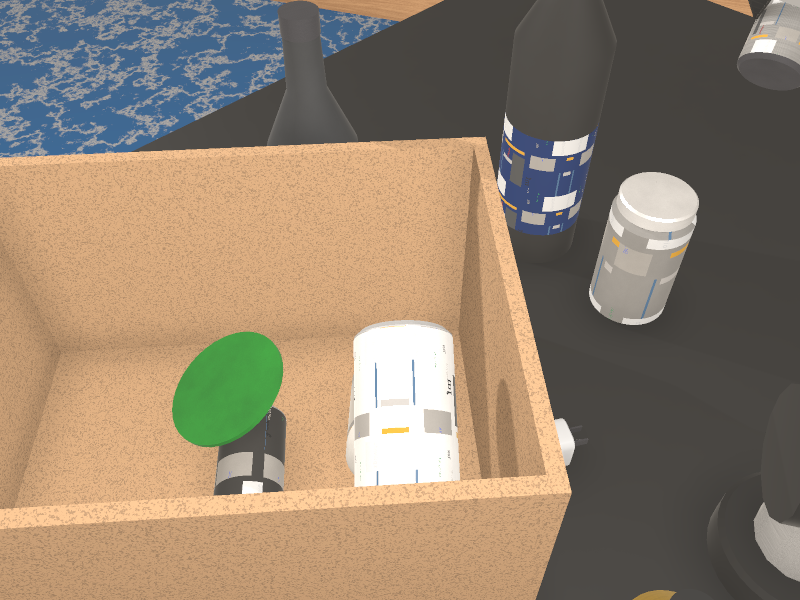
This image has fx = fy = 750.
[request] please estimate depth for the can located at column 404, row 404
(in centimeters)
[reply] Around 45.3 cm.
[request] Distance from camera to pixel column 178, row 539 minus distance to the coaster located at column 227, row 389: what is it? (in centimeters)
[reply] Around -23.3 cm.
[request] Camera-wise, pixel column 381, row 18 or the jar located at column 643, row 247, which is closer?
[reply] The jar located at column 643, row 247.
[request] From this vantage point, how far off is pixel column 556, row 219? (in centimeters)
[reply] Around 75.1 cm.
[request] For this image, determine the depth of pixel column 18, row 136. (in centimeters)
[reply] Around 243.9 cm.
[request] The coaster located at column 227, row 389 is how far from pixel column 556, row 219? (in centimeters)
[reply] Around 36.2 cm.
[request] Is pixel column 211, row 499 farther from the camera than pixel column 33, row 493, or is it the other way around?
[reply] Pixel column 33, row 493.
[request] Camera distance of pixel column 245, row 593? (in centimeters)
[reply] Around 43.9 cm.
